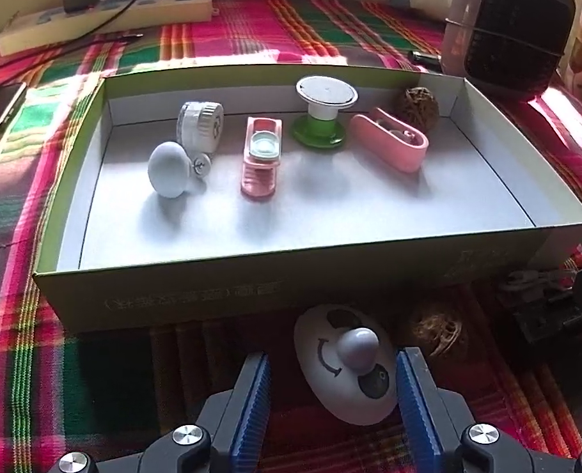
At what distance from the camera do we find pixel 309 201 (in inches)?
7.51

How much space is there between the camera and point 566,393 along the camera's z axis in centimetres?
13.1

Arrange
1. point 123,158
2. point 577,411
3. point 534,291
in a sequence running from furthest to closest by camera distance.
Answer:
point 123,158 → point 534,291 → point 577,411

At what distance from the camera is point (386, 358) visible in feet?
0.400

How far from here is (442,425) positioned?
0.250 feet

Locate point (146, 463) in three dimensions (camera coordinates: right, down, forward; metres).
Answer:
(-0.031, 0.046, 0.068)

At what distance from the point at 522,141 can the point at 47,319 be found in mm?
259

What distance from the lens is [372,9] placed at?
1.577 ft

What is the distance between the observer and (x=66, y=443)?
0.106 metres

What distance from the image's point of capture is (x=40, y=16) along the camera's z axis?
1.101ft

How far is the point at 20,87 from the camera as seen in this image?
0.774 ft

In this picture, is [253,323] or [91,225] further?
[91,225]

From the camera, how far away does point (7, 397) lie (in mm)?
113

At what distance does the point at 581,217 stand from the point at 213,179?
18.8 cm

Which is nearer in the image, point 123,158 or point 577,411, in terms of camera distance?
point 577,411

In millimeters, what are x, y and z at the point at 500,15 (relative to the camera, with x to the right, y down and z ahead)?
(166, -188, 255)

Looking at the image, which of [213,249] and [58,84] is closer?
[213,249]

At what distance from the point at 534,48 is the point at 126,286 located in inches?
13.92

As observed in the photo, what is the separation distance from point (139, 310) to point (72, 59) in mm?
299

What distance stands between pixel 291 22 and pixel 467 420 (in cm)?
41.9

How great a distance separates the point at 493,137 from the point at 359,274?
0.517ft

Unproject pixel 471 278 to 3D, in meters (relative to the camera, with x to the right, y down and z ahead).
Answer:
(0.078, 0.018, 0.159)

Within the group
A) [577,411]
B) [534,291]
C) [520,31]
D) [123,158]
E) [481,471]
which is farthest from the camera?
[520,31]
